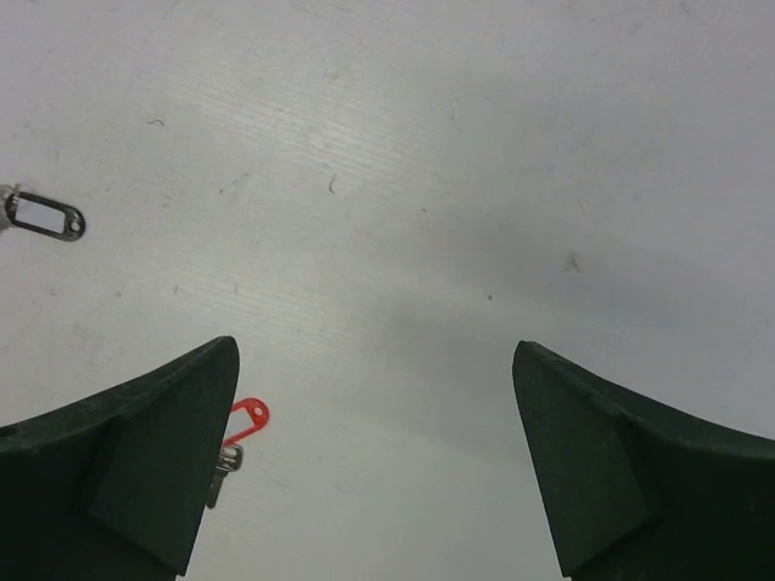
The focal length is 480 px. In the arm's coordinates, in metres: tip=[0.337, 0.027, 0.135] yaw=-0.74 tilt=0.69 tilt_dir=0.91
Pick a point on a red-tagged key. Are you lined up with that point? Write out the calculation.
Red-tagged key: at (248, 416)
Going straight down, the gripper lands at: (394, 279)
Offset right in the picture ≈ -0.093 m
Offset up in the picture ≈ -0.092 m
Picture right, in the arm's axes = (cos(yaw), sin(yaw)) = (cos(-0.74), sin(-0.74)) = (0.738, -0.674)
Picture up, in the arm's axes = (-sin(yaw), cos(yaw)) = (0.674, 0.738)
Move = offset right × picture right + offset up × picture up = -0.093 × (0.738, -0.674) + (-0.092) × (0.674, 0.738) = (-0.131, -0.005) m
New position = tip + move = (0.337, 0.027) + (-0.131, -0.005) = (0.206, 0.022) m
Distance to move = √((-0.131)² + (-0.005)²) = 0.131 m
Lined up (within 0.02 m)? 0.131 ≥ 0.02, so no
